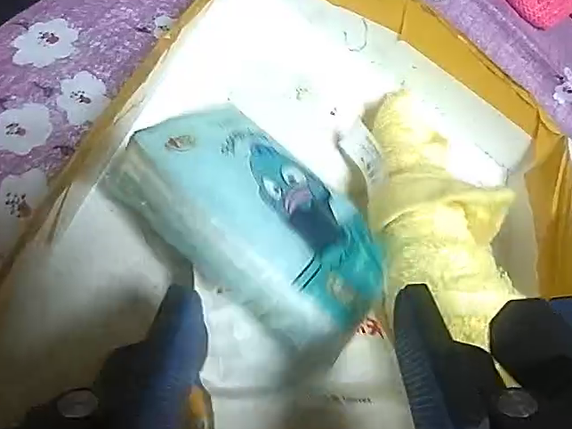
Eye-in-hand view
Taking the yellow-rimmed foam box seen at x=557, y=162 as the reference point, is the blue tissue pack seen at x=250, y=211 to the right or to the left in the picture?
left
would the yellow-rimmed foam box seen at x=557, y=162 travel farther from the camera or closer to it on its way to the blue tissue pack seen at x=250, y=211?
closer
